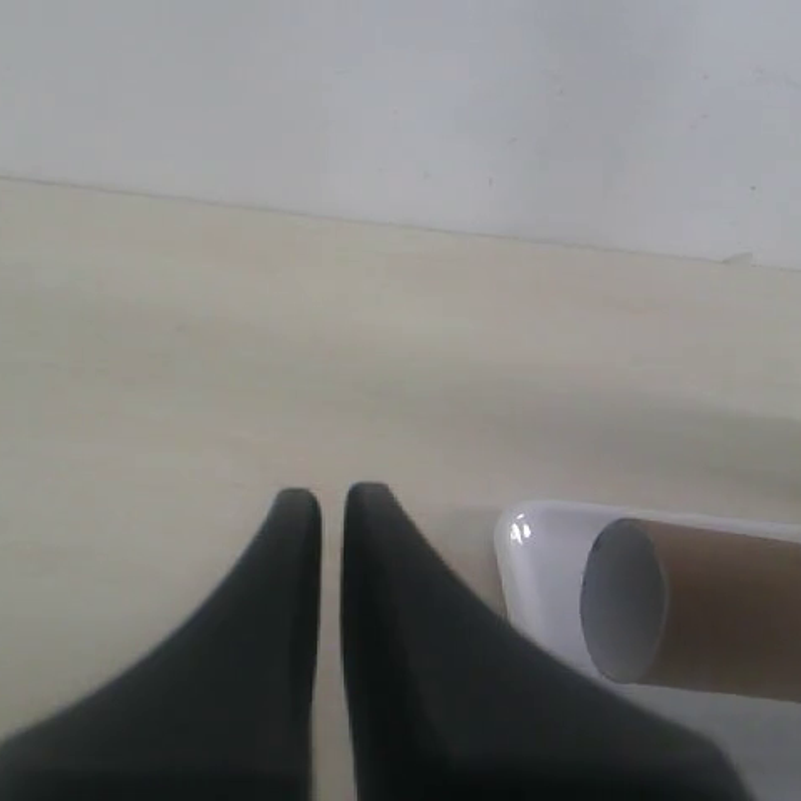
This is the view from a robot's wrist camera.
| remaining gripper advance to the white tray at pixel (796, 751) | 13.7 centimeters |
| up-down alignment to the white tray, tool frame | down: 17.1 centimeters |
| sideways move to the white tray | right: 17.1 centimeters |
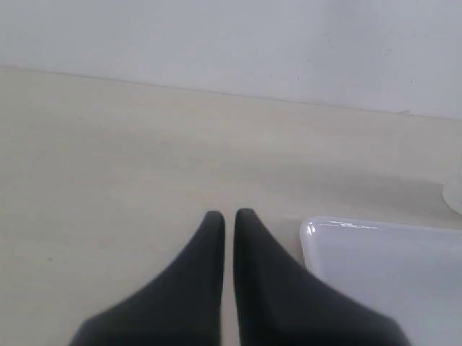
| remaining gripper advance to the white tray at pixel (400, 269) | 19.5 centimeters |
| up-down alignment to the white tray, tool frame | down: 15.9 centimeters |
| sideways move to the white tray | right: 16.8 centimeters |
